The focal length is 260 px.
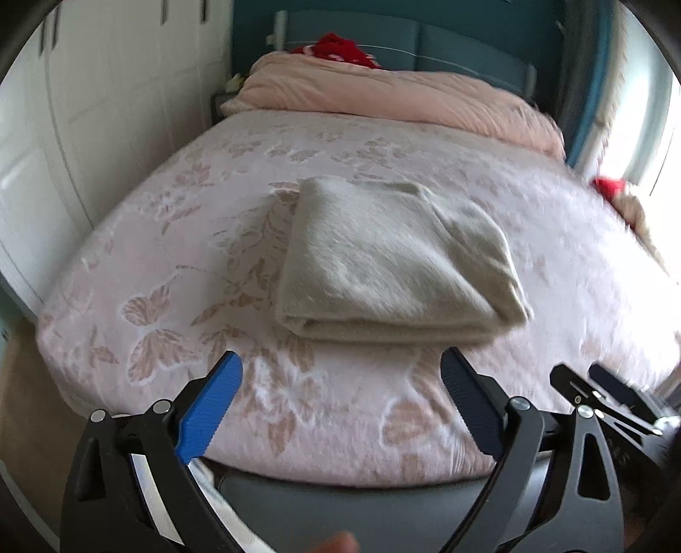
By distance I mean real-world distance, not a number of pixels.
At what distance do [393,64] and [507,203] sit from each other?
4.853 ft

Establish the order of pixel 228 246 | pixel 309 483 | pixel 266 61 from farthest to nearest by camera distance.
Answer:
pixel 266 61
pixel 228 246
pixel 309 483

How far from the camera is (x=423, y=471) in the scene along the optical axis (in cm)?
17.3

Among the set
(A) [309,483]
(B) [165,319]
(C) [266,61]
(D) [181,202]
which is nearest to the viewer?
(A) [309,483]

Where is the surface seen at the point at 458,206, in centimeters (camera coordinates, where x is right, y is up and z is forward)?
(15.9, 9.3, 31.8)

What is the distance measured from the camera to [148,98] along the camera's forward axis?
832 mm

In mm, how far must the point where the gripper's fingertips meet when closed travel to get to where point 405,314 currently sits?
100

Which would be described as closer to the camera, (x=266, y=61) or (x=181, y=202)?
(x=181, y=202)

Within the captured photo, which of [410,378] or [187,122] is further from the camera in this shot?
[187,122]

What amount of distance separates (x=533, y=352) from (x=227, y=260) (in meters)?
0.390

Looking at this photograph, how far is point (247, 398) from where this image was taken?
19.6 cm

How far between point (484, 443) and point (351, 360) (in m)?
0.171

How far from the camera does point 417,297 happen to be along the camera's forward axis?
217 mm

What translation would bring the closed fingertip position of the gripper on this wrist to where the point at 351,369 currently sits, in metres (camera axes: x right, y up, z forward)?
(0.011, -0.048, 0.093)

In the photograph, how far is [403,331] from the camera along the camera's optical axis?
0.756 ft

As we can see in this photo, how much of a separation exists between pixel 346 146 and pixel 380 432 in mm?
611

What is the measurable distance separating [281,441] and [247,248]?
22.9 cm

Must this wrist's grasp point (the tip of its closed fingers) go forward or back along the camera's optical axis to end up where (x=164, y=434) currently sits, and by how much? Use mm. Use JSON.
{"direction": "back", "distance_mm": 79}

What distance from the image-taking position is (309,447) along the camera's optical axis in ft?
0.586

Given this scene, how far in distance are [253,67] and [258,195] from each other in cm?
126.0

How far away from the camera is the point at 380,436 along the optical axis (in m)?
0.187

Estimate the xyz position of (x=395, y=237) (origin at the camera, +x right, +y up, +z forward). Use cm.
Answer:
(5.5, 3.9, 25.5)

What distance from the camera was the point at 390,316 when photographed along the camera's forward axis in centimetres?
21.4

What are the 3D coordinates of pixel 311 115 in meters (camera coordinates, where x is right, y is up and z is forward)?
(-0.101, 0.569, 0.802)

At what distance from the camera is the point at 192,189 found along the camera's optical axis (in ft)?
1.351

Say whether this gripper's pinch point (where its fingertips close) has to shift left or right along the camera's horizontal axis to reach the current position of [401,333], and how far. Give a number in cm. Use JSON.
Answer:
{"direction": "right", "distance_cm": 5.6}

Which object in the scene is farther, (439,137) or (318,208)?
(439,137)
